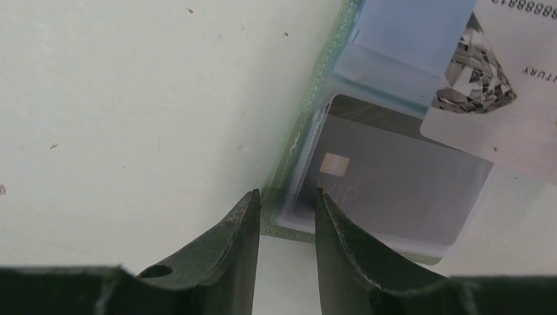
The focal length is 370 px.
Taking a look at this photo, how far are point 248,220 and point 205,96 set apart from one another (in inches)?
1.93

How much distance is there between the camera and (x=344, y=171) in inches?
5.87

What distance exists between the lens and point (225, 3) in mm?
120

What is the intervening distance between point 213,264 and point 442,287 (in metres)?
0.054

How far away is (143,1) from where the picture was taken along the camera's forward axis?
0.374 ft

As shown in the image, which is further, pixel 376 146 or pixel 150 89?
pixel 376 146

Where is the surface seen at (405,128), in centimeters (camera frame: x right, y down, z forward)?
(5.2, -1.2, 14.6)

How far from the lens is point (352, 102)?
138 mm

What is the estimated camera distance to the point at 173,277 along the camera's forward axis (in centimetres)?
6.8

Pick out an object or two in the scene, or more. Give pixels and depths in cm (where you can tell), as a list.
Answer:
- dark card (402, 186): 15.8 cm
- silver card (554, 80)

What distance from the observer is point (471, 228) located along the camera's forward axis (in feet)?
0.638

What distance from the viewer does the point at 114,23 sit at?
115 millimetres

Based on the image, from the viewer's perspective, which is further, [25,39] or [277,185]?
[277,185]

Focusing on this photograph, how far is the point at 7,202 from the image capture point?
0.131m

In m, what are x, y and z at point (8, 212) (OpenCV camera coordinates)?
(-0.097, 0.020, 0.133)

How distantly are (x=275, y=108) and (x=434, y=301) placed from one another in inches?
4.36

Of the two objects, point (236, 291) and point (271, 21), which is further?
point (271, 21)

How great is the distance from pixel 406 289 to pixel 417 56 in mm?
100
